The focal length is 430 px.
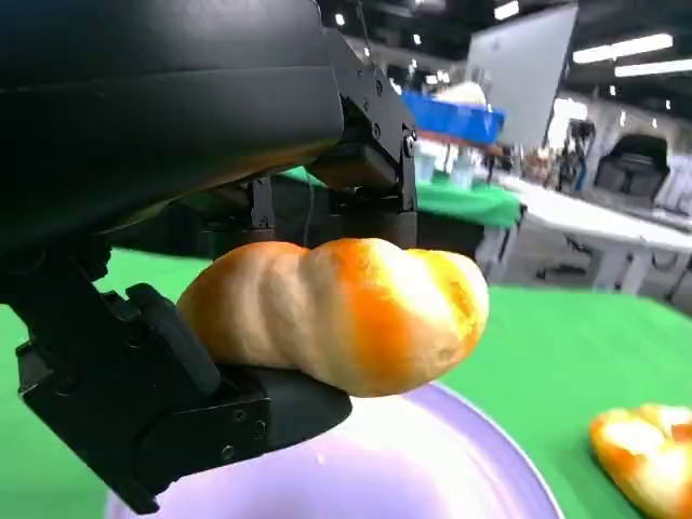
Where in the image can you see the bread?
(346,314)

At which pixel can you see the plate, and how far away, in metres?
[434, 465], 0.231 metres

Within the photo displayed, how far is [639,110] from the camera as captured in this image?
12.910ft

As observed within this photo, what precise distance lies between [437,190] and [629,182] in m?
2.740

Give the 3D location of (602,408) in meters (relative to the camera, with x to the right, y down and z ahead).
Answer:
(0.194, 0.114, 0.326)

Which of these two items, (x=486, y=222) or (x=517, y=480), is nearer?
(x=517, y=480)

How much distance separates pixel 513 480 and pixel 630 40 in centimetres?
476.3

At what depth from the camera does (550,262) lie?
110.02 inches

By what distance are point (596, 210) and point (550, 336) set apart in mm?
962

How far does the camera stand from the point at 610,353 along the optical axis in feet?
1.412

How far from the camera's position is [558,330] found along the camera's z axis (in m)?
0.466

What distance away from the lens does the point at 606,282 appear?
3.520 feet

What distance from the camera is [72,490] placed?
0.613 feet

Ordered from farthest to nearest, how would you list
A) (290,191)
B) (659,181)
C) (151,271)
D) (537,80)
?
(659,181), (537,80), (290,191), (151,271)

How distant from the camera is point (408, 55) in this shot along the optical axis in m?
4.242

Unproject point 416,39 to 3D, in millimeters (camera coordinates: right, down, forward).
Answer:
(647, -2218, 4217)

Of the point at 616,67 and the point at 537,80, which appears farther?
the point at 616,67

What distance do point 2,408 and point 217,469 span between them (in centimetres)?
12.5

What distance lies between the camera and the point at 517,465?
21.9cm
